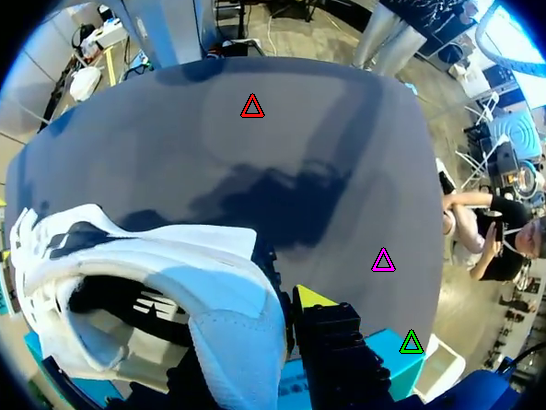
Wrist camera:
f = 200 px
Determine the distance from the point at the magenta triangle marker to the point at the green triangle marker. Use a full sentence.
The straight-line distance between the point at the magenta triangle marker and the point at the green triangle marker is 33 cm.
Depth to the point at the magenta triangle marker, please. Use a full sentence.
The depth of the point at the magenta triangle marker is 34 cm.
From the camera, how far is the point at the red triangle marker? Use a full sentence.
The distance from the camera to the point at the red triangle marker comes out to 33 cm.
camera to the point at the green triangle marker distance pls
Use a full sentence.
The point at the green triangle marker is at a depth of 35 cm.
